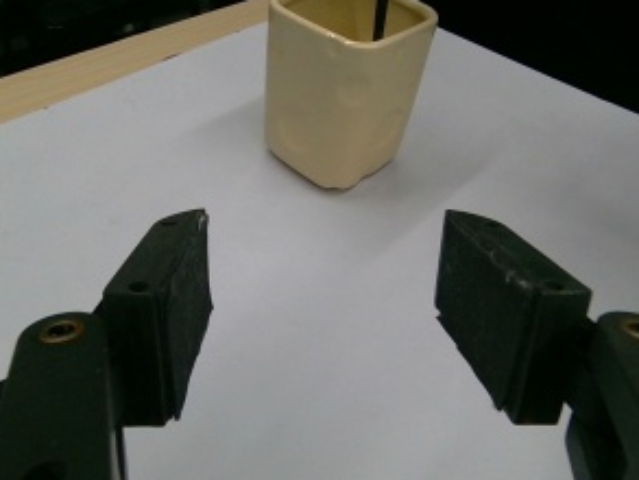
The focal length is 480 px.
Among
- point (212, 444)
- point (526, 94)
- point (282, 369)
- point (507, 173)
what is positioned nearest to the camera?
point (212, 444)

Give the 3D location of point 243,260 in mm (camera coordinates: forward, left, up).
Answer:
(286, 47, -13)

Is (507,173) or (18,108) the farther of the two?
(18,108)

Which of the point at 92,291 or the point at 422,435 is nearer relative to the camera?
the point at 422,435

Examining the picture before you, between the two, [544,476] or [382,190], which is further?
[382,190]

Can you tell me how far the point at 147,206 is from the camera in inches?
12.11

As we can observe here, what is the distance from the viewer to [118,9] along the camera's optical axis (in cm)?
103.1

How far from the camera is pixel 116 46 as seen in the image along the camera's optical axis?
479 mm

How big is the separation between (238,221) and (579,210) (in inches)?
9.65

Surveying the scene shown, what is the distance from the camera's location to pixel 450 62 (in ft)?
1.57

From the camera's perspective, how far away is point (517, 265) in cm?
8.6

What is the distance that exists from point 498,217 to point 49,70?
422mm

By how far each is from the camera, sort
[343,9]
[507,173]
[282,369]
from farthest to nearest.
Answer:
[507,173] > [343,9] > [282,369]

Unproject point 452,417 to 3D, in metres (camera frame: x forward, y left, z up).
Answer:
(0.236, -0.066, -0.088)

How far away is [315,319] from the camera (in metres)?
0.27

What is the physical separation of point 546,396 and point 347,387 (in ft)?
0.55

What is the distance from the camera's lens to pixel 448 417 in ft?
0.78

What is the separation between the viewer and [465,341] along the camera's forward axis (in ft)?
0.33

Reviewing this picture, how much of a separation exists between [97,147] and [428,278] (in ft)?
0.83

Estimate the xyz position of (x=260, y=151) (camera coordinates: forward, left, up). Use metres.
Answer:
(0.357, 0.045, 0.067)

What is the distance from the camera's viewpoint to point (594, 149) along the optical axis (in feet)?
1.33

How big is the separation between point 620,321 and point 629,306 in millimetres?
266

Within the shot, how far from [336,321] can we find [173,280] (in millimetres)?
193
